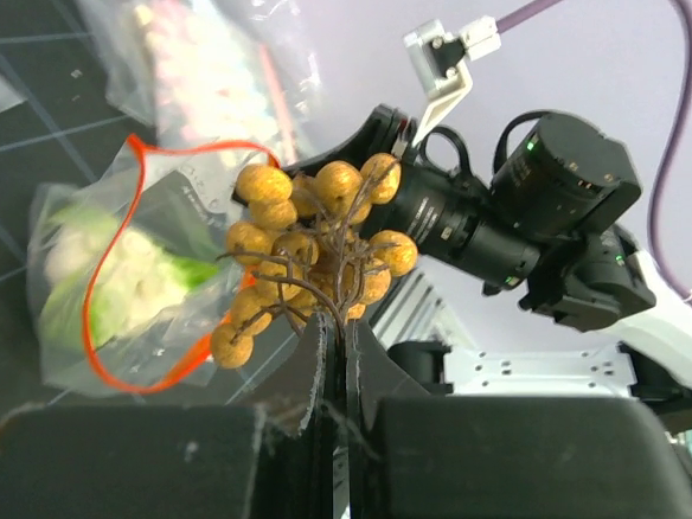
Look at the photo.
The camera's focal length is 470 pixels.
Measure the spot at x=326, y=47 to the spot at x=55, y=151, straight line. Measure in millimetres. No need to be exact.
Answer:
430 mm
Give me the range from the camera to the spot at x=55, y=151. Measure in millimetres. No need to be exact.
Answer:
466 mm
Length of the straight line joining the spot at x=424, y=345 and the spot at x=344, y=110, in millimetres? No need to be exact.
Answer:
424 mm
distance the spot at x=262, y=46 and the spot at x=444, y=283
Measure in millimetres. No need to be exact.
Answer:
511 mm
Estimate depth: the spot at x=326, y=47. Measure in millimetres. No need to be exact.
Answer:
727 mm
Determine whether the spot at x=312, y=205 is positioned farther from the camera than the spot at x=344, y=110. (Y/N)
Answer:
N
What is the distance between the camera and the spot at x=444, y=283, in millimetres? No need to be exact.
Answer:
851 mm
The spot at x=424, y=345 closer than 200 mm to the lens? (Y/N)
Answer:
N
